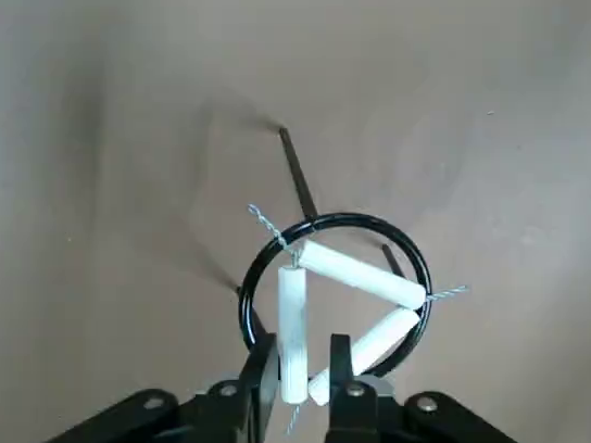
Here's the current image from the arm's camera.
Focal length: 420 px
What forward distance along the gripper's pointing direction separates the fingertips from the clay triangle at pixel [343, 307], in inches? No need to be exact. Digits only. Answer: 6
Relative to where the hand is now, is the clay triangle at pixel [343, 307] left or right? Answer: right
